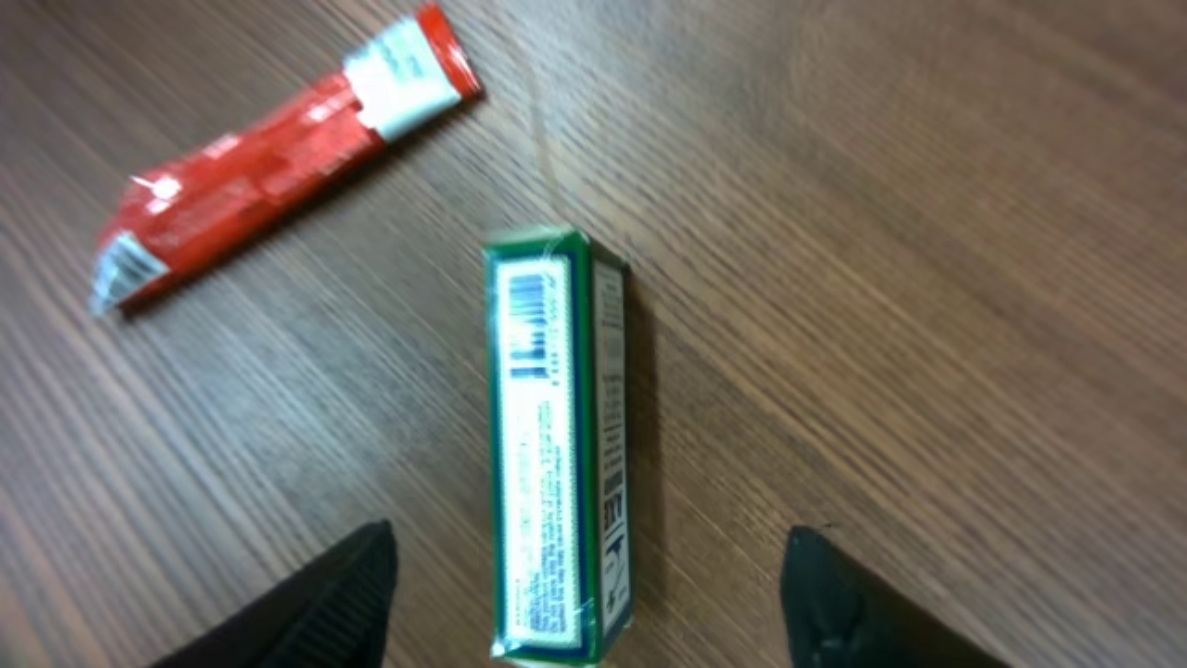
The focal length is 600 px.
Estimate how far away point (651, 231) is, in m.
0.161
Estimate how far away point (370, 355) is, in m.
0.181
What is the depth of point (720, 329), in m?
0.155
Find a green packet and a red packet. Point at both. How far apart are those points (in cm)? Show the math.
Green packet: at (553, 271), depth ≈ 13.0 cm
Red packet: at (208, 201), depth ≈ 17.8 cm
Gap across the image ≈ 10.9 cm
Depth gap = 17.8 − 13.0 = 4.8 cm
Distance = √(gap across the image² + depth gap²) = √(10.9² + 4.8²) = 11.9 cm
